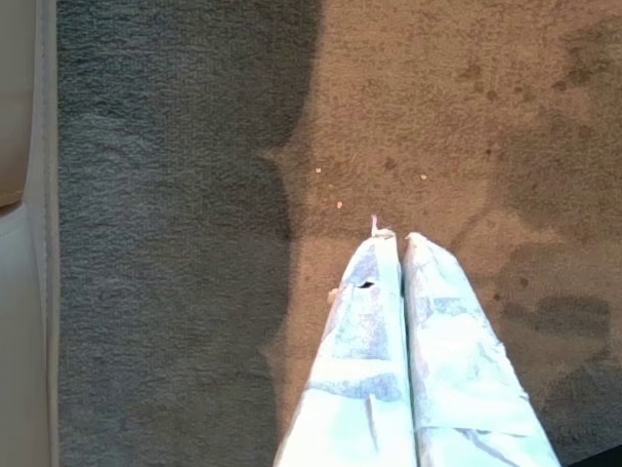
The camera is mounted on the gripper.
Work out how far pixel (x=461, y=92) is from pixel (x=141, y=459). Report lengths in mm. approx. 399 millimeters
Please give distance of pixel (x=470, y=170) from pixel (x=490, y=222). Report lengths in mm. approx. 42 millimeters
How far would I have to move to get from pixel (x=159, y=201) to pixel (x=133, y=289) in a straight line? Report lengths in mm. approx. 75 millimeters
What is the depth value of pixel (x=490, y=222)? Report lengths in mm. approx. 506 millimeters
From this vantage point, how far off is pixel (x=141, y=459)? Report lengths in mm. approx. 568 millimeters
Where along the depth axis is pixel (x=461, y=92), counting from the camera? Report lengths in mm. approx. 488 millimeters
Let me know the depth of pixel (x=159, y=201). Report lengths in mm. approx. 521 millimeters
